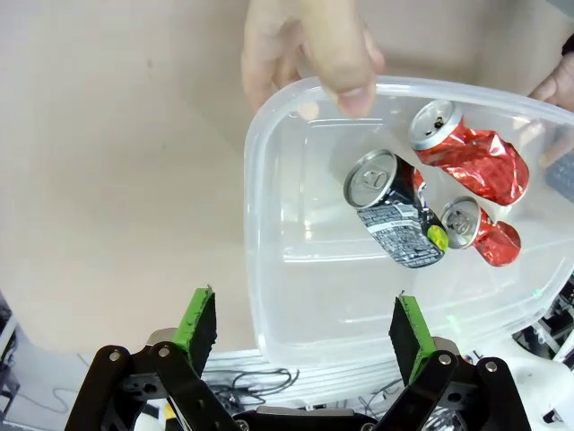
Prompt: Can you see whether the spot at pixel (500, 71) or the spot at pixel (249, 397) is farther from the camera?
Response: spot at pixel (249, 397)

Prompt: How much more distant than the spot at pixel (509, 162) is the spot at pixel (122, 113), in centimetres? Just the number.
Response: 9.4

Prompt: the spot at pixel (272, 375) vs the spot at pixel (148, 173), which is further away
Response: spot at pixel (272, 375)

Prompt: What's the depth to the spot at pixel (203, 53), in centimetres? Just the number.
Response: 29.1

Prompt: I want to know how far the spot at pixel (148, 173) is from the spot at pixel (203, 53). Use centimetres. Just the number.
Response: 14.4

